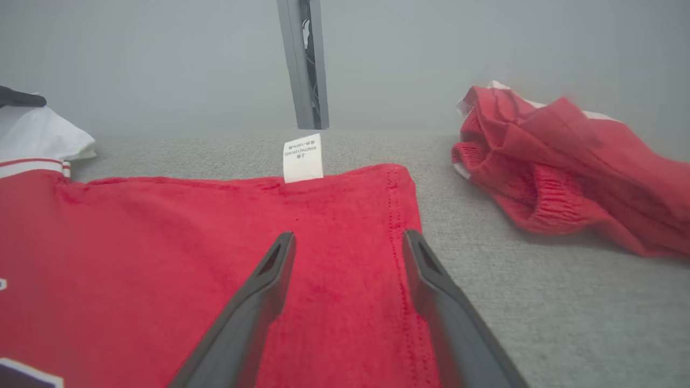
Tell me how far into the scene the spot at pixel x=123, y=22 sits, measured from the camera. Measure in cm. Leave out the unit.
46.6

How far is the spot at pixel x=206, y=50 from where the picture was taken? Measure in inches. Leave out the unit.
19.2

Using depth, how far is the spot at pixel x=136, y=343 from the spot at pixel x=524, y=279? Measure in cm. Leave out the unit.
17.3

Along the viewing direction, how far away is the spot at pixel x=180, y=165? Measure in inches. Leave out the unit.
8.8

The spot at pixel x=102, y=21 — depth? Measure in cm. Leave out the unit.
46.6

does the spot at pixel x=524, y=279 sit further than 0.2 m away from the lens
No

